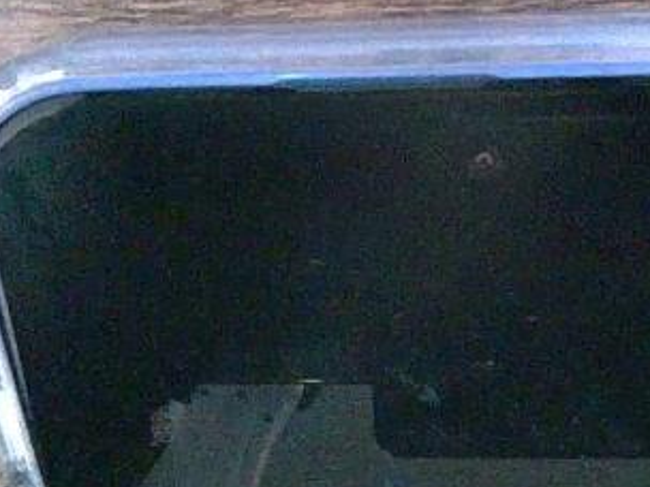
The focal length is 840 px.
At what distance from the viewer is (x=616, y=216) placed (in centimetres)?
6.4

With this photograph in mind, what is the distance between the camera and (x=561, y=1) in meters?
0.071

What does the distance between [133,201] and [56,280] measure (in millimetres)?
10

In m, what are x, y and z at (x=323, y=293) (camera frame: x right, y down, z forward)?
(0.000, 0.004, 0.070)

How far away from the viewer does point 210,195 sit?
0.068 meters

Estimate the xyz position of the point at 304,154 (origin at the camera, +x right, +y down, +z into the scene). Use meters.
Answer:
(-0.001, -0.007, 0.066)

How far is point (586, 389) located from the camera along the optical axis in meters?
0.071

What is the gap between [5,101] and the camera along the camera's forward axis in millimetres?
66

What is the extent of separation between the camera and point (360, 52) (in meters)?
0.064

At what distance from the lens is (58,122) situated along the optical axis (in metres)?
0.067

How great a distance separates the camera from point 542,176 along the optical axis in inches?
2.52

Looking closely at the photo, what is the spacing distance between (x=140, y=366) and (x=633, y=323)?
0.042m

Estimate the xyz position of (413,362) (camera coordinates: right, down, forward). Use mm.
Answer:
(8, 10, 72)

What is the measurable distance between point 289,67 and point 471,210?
0.018 metres

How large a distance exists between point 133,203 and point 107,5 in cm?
1.9

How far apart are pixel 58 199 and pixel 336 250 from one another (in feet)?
0.075

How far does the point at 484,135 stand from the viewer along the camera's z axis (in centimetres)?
6.3
